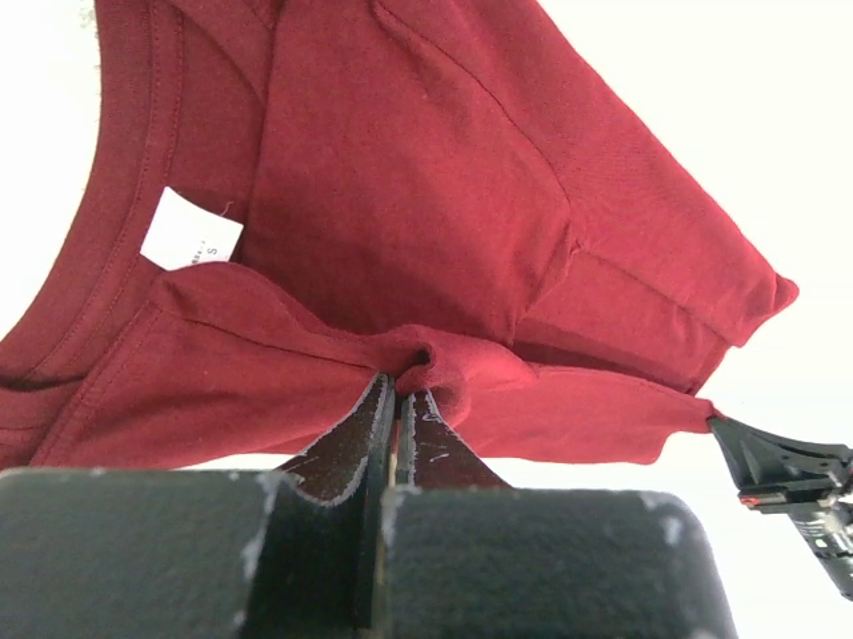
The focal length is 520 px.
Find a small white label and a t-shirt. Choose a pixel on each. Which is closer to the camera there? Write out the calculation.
Small white label: pixel (184, 236), depth ≈ 20.9 cm
T-shirt: pixel (472, 229), depth ≈ 28.8 cm
Comparison: 20.9 < 28.8
Answer: small white label
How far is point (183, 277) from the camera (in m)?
0.215
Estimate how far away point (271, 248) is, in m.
0.233
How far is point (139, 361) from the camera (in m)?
0.226
